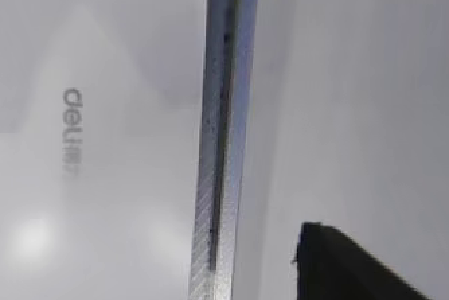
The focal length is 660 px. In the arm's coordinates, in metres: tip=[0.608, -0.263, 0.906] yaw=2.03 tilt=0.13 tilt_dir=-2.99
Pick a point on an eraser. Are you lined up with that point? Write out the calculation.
Eraser: pixel (73, 101)
Spot straight below the gripper: (110, 161)
Error right in the picture ~ -0.009 m
Error up in the picture ~ 0.017 m
Picture right, in the arm's axes = (cos(yaw), sin(yaw)) = (cos(2.03), sin(2.03)) = (-0.443, 0.896)
Picture up, in the arm's axes = (-sin(yaw), cos(yaw)) = (-0.896, -0.443)
Move = error right * picture right + error up * picture up = -0.009 * (-0.443, 0.896) + 0.017 * (-0.896, -0.443) = (-0.011, -0.016) m
Goal = tip + move = (0.608, -0.263) + (-0.011, -0.016) = (0.597, -0.279) m
Length of the move = sqrt((-0.011)**2 + (-0.016)**2) = 0.019 m
Lined up (within 0.02 m)? 0.019 < 0.02, so yes
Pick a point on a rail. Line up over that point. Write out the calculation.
Rail: pixel (227, 101)
Spot straight below the gripper: (110, 161)
Error right in the picture ~ 0.036 m
Error up in the picture ~ 0.010 m
Picture right, in the arm's axes = (cos(yaw), sin(yaw)) = (cos(2.03), sin(2.03)) = (-0.443, 0.896)
Picture up, in the arm's axes = (-sin(yaw), cos(yaw)) = (-0.896, -0.443)
Move = error right * picture right + error up * picture up = 0.036 * (-0.443, 0.896) + 0.010 * (-0.896, -0.443) = (-0.025, 0.028) m
Goal = tip + move = (0.608, -0.263) + (-0.025, 0.028) = (0.583, -0.235) m
Length of the move = sqrt((-0.025)**2 + 0.028**2) = 0.038 m
Lined up before the move (within 0.02 m)? 0.038 >= 0.02, so no
